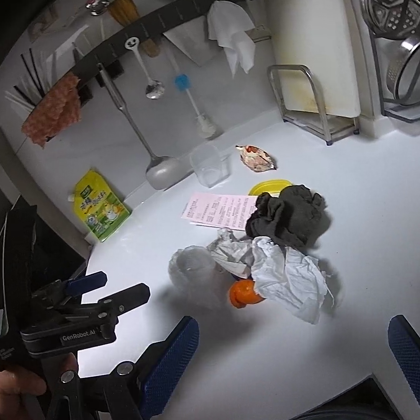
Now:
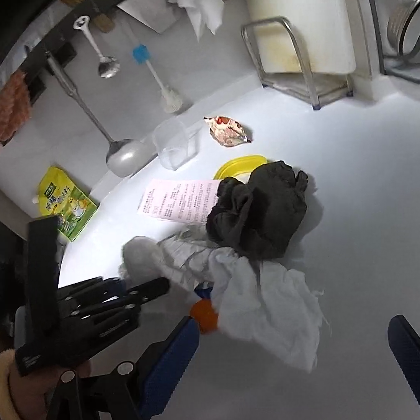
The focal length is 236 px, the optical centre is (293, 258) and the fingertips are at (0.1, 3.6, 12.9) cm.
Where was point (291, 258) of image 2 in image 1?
[308, 249]
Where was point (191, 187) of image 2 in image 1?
[230, 200]
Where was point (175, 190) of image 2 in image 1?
[216, 201]
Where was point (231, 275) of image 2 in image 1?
[267, 257]
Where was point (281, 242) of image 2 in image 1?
[302, 238]
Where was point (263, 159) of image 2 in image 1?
[288, 183]
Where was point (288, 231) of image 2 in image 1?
[307, 231]
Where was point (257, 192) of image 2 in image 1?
[286, 203]
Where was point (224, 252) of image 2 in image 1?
[263, 240]
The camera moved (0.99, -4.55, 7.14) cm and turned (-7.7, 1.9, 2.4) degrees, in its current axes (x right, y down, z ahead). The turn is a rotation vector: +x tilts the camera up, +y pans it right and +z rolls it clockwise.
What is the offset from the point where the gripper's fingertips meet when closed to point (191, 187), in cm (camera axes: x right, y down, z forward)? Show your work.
In image 1: (230, 200)
Lens distortion: too large to triangulate
Depth ≈ 26.2 cm
Right of the camera ≈ -12.7 cm
Down from the camera ≈ -8.7 cm
Offset = (right, down, depth) - fingertips = (-12.7, -8.7, 26.2) - (0.1, 3.6, 12.9) = (-12.8, -12.3, 13.3) cm
Between the fingers? no
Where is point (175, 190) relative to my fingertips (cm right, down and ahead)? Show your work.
In image 1: (216, 201)
Lens distortion: too large to triangulate
Depth ≈ 26.5 cm
Right of the camera ≈ -15.1 cm
Down from the camera ≈ -8.7 cm
Offset = (right, down, depth) - fingertips = (-15.1, -8.7, 26.5) - (0.1, 3.6, 12.9) = (-15.2, -12.3, 13.6) cm
Between the fingers? no
